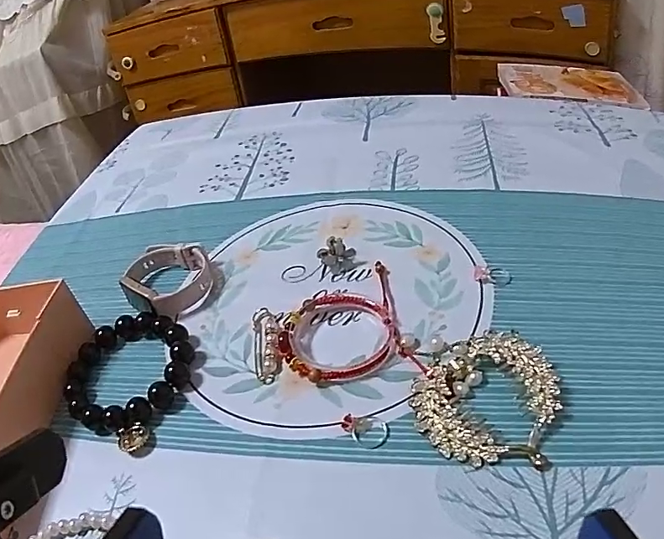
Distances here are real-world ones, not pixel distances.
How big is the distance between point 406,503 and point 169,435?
0.428 feet

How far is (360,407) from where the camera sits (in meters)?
0.247

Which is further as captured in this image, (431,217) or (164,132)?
(164,132)

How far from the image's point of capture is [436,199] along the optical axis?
37.7 cm

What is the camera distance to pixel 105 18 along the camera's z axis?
3.971ft

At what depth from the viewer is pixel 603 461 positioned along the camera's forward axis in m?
0.200

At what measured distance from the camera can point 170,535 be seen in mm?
209

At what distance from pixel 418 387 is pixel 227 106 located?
1125 mm

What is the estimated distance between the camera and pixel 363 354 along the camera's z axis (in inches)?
10.80

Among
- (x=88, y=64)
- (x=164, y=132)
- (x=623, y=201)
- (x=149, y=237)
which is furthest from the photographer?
(x=88, y=64)

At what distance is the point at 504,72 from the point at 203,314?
2.469ft

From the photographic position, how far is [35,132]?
1.244m

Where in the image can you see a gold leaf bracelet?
(487, 409)

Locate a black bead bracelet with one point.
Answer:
[135, 376]

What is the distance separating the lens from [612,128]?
0.441 m

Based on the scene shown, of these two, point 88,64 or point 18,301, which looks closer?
point 18,301

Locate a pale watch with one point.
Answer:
[172,283]

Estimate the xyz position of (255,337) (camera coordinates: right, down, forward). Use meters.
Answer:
(-0.045, 0.039, 0.297)

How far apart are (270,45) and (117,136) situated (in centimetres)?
54.5

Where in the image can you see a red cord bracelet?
(342, 343)

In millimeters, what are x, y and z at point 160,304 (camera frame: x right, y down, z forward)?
(-109, 19, 313)
